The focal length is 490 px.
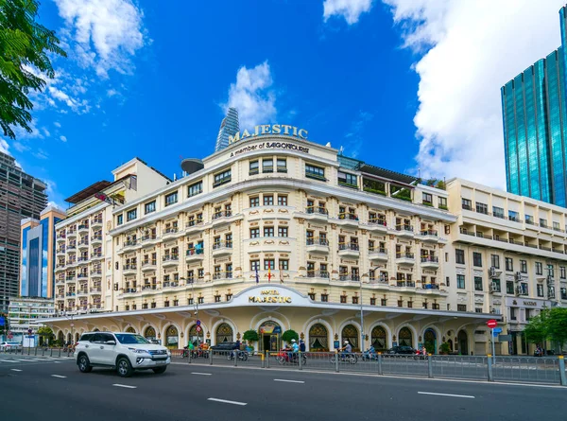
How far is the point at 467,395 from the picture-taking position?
13.7 metres

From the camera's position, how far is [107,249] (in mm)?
67312

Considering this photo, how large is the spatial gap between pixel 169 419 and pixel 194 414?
636 millimetres

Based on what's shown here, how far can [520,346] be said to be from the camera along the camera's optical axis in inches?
2430

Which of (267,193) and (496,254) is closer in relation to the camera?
(267,193)

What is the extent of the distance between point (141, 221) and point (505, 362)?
49503 mm

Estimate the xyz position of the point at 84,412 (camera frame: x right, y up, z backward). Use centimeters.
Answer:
(-455, -460, -1110)

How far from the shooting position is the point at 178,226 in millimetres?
55500

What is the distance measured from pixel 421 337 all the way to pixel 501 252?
1865 centimetres

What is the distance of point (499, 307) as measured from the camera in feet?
198

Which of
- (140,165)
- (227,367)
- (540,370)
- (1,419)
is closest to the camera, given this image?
(1,419)

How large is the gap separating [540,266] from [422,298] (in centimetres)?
2364

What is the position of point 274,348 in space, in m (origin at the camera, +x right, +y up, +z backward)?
(-0.83, -12.78, -45.00)

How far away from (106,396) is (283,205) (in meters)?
34.0

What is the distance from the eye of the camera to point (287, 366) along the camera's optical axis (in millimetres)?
27594

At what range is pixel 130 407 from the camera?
11656mm

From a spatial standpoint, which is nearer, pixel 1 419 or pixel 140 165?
pixel 1 419

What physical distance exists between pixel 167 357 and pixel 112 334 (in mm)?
2434

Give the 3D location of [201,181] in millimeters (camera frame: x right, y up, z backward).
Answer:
(-9033, 3237, -53688)

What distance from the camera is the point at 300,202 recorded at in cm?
4753

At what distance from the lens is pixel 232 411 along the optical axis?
11.1 metres

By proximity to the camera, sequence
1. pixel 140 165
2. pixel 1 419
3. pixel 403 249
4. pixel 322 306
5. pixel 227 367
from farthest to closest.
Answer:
pixel 140 165 → pixel 403 249 → pixel 322 306 → pixel 227 367 → pixel 1 419

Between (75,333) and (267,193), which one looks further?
(75,333)
